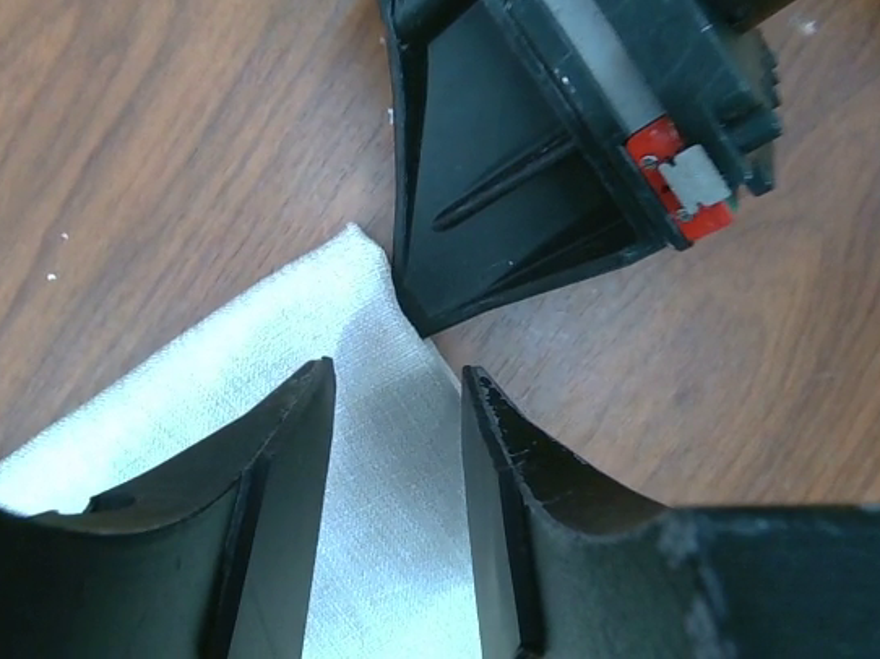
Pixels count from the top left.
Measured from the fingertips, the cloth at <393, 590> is 6.8 cm away.
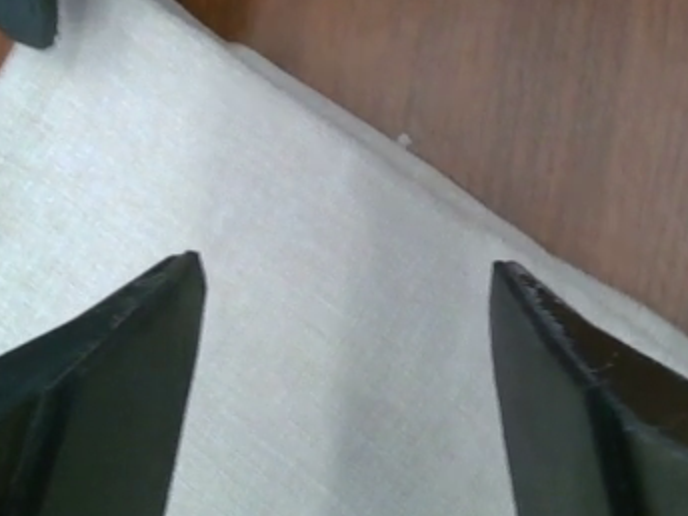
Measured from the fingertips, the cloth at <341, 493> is 10.3 cm away.
